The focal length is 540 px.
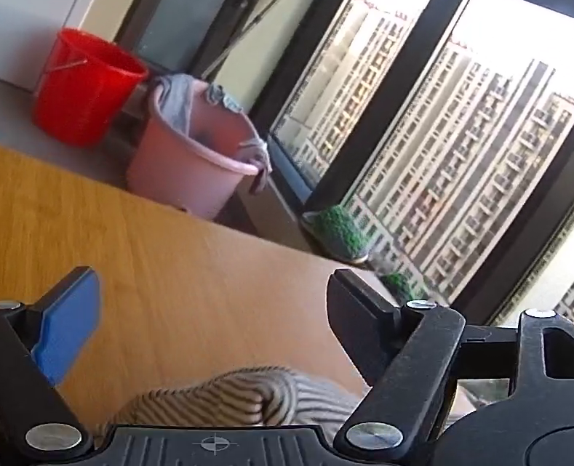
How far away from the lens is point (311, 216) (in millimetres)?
1617

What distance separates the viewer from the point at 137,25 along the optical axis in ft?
6.18

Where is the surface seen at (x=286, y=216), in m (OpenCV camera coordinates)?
(-0.002, -0.052, 1.704)

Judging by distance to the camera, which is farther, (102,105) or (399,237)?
(102,105)

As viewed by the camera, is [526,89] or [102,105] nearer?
[526,89]

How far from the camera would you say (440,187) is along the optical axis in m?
1.40

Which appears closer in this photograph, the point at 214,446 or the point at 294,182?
the point at 214,446

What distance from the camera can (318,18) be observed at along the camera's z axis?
204.3cm

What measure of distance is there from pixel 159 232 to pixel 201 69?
1678mm

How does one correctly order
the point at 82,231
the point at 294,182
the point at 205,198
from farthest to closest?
the point at 294,182
the point at 205,198
the point at 82,231

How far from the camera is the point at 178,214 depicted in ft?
1.79

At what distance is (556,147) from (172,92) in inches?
48.60

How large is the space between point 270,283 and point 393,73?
1.20 metres

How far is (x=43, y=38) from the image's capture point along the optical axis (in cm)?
174.0

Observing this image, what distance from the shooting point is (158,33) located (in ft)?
6.34

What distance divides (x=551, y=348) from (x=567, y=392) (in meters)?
0.02

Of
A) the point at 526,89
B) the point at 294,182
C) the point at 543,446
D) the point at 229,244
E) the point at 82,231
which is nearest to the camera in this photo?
the point at 543,446

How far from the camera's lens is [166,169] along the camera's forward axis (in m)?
1.61

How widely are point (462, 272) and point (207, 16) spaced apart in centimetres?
137.5

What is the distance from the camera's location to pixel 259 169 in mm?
1698

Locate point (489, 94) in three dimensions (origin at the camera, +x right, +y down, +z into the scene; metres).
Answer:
(0.543, -0.345, 1.326)

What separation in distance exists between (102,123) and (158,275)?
1.45m

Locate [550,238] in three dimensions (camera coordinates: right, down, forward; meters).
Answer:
(0.556, 0.030, 1.049)
